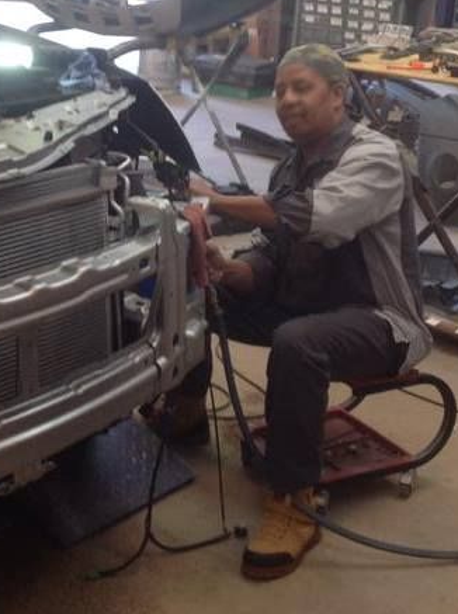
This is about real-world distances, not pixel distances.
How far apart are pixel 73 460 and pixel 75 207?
93 cm

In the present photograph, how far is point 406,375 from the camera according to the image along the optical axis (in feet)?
9.98

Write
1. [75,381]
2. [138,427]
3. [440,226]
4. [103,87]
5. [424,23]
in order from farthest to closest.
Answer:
[424,23]
[440,226]
[138,427]
[103,87]
[75,381]

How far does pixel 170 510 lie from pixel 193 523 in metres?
0.08

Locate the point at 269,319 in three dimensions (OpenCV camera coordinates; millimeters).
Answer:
(106, 32, 3116)

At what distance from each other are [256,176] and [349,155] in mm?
3143

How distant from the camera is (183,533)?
9.56ft

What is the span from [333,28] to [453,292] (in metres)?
4.05

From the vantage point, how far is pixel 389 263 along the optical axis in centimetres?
295

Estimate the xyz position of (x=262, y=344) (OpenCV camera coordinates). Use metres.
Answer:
(0.09, 0.10, 3.15)

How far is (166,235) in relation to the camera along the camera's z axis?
2492mm

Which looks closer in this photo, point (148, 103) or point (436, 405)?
point (148, 103)

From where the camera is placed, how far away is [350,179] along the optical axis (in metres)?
2.82

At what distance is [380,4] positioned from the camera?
301 inches

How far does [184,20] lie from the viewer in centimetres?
334

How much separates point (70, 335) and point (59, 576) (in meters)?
0.64

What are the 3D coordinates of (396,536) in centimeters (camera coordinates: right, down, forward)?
(41, 56, 296)

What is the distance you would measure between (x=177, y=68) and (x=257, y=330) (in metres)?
5.42

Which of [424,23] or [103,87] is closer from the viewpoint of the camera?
[103,87]

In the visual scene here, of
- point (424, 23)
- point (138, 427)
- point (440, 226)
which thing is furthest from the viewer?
point (424, 23)

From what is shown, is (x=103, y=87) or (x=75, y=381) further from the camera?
(x=103, y=87)

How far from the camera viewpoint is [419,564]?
9.36 ft

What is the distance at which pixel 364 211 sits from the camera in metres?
2.83
